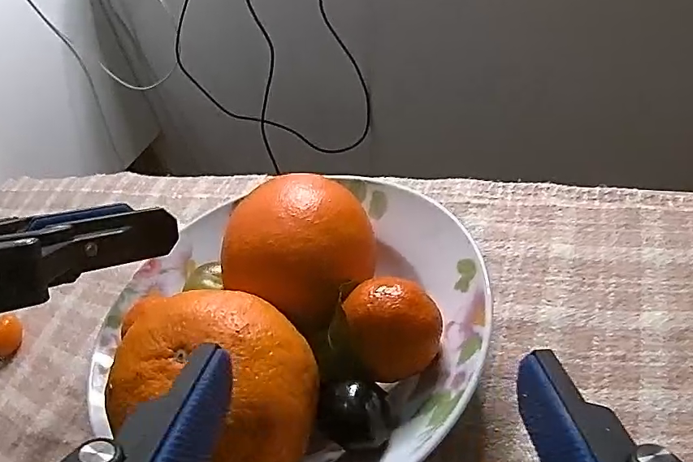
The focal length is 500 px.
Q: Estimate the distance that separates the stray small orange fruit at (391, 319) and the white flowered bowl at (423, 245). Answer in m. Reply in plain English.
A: Between the stray small orange fruit at (391, 319) and the white flowered bowl at (423, 245), the distance is 0.063 m.
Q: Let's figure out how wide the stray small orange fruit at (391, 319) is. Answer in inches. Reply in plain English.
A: Width-wise, the stray small orange fruit at (391, 319) comes in at 1.3 in.
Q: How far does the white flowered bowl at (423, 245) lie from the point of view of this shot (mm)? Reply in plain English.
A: Seen from the camera, the white flowered bowl at (423, 245) lies at a depth of 218 mm.
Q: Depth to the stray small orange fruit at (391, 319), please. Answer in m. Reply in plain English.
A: The stray small orange fruit at (391, 319) lies at roughly 0.162 m from the camera.
